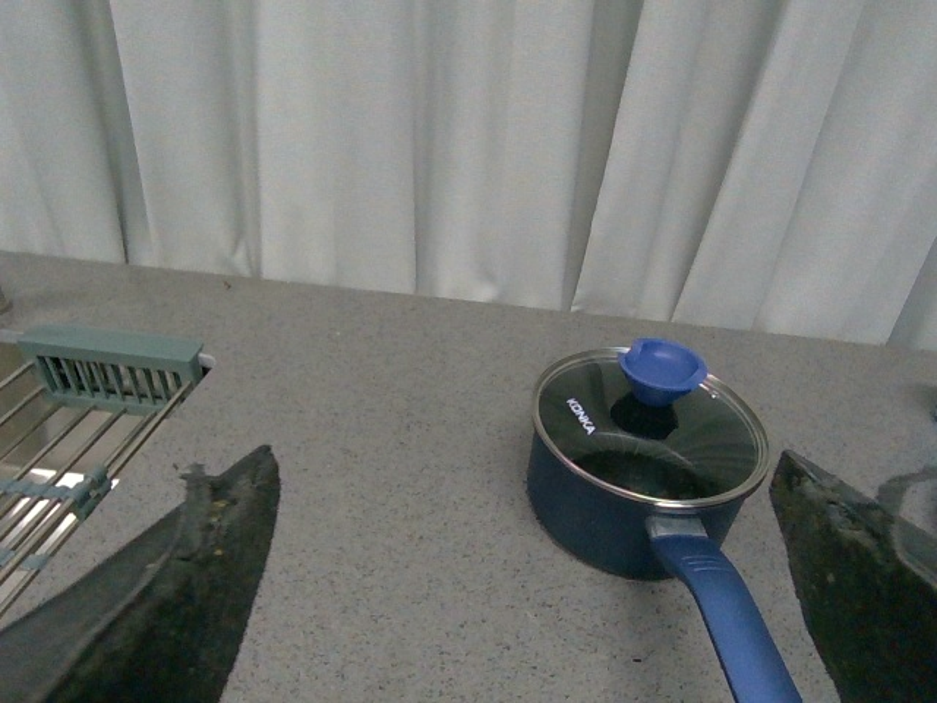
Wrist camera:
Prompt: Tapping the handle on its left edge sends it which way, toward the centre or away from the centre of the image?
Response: Away from the centre

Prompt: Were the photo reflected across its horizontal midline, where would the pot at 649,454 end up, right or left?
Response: Right

